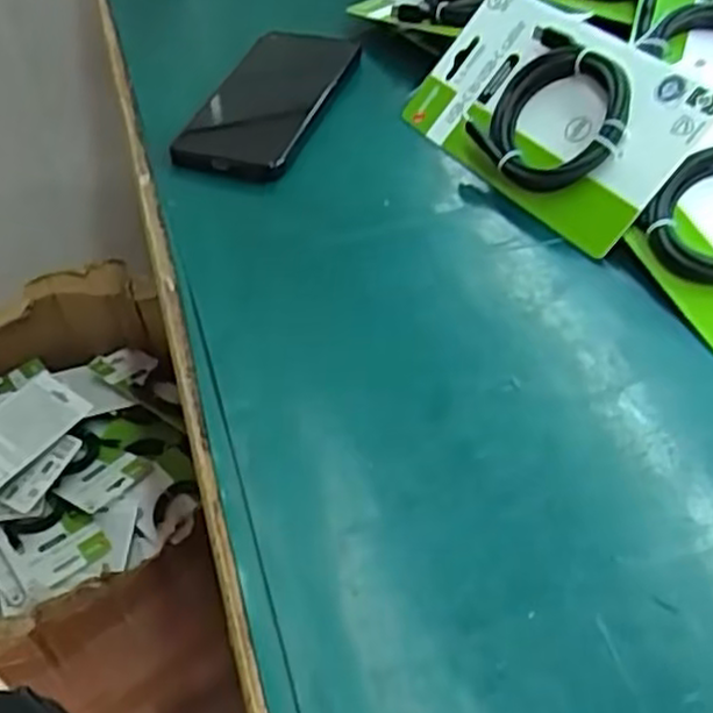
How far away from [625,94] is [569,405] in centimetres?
17.8

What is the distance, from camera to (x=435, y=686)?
1.007 feet

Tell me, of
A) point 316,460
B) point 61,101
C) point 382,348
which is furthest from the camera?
point 61,101

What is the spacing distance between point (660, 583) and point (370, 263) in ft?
0.721

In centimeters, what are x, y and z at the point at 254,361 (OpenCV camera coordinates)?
(-5.0, 0.2, 42.0)

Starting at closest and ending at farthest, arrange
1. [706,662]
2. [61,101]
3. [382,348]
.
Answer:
1. [706,662]
2. [382,348]
3. [61,101]

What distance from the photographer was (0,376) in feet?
3.469

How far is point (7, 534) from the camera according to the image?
3.022 feet

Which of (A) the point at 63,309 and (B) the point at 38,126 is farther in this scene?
(B) the point at 38,126

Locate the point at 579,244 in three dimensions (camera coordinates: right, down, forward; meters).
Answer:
(0.118, -0.059, 0.463)

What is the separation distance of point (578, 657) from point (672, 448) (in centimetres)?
10.6

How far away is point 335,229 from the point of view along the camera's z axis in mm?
488

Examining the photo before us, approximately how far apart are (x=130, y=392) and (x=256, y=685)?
0.796 meters

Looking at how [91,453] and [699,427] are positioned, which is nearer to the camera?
[699,427]

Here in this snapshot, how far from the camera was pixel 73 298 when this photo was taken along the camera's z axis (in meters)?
1.036

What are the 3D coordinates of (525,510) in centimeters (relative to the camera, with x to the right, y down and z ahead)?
(6.9, 6.3, 35.4)

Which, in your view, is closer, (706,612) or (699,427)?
(706,612)

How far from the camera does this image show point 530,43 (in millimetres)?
508

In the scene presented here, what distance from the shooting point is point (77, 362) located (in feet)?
3.545

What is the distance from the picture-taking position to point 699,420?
0.381m

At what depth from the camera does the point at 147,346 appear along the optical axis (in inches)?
42.42

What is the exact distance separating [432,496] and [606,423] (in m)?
0.086

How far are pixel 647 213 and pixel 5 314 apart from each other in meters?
0.811
